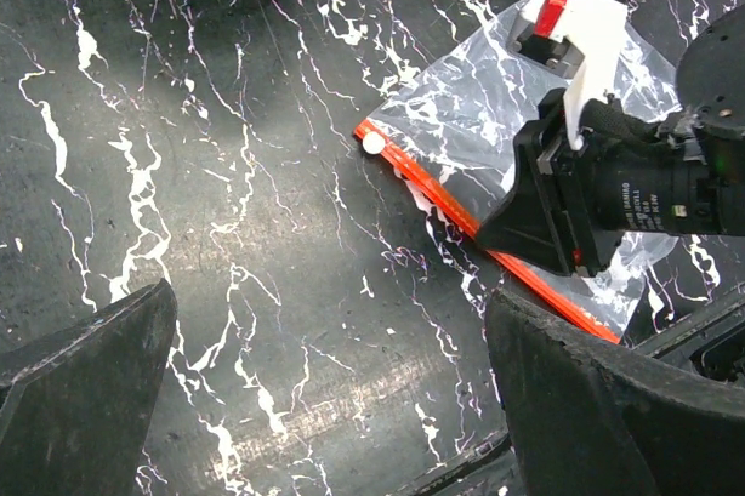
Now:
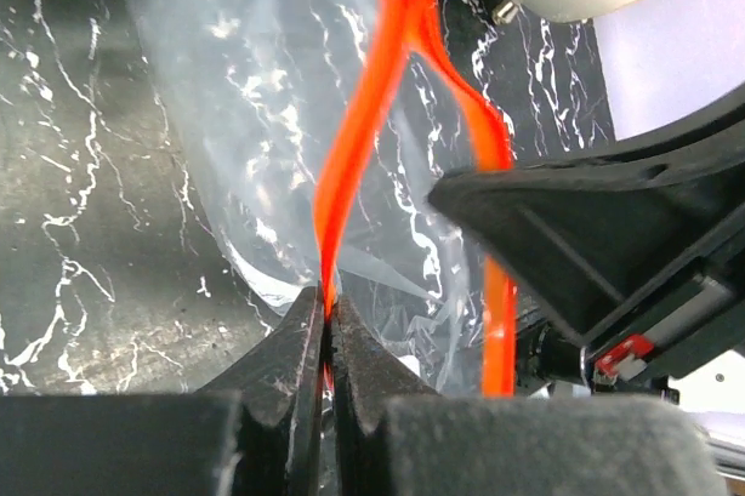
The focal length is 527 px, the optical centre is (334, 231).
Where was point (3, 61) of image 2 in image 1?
[165, 89]
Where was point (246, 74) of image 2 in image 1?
[381, 75]
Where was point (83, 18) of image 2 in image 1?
[229, 44]
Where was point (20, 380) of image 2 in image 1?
[201, 385]
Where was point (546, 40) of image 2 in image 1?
[696, 1]
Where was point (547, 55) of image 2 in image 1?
[702, 16]
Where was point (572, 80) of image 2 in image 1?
hidden
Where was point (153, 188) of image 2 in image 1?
[306, 191]
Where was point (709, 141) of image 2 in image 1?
moved
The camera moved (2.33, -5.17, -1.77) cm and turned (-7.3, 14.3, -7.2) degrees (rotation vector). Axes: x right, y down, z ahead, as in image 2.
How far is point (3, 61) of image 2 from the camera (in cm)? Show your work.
Same point in image 1: (165, 89)
Lens distortion: small
Corrected for the turn = (165, 89) rotated by (7.3, -14.3, 7.2) degrees = (19, -42)
Parallax in y = -42 − 61 = -103 px
Pixels from centre = -42 − 231 = -273 px
Depth = (focal length × move down − pixels from centre × move ahead) ÷ parallax = (527 × (-5.17) − (-273) × (-1.77)) ÷ (-103) = (-2724.59 − 483.21) ÷ (-103) = -3207.8 ÷ (-103) = 31.1 cm
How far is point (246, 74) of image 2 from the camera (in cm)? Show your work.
Same point in image 1: (381, 75)
Lens distortion: small
Corrected for the turn = (381, 75) rotated by (7.3, -14.3, 7.2) degrees = (273, -3)
Parallax in y = -3 − 74 = -77 px
Pixels from centre = -3 − 231 = -234 px
Depth = (focal length × move down − pixels from centre × move ahead) ÷ parallax = (527 × (-5.17) − (-234) × (-1.77)) ÷ (-77) = (-2724.59 − 414.18) ÷ (-77) = -3138.77 ÷ (-77) = 40.8 cm
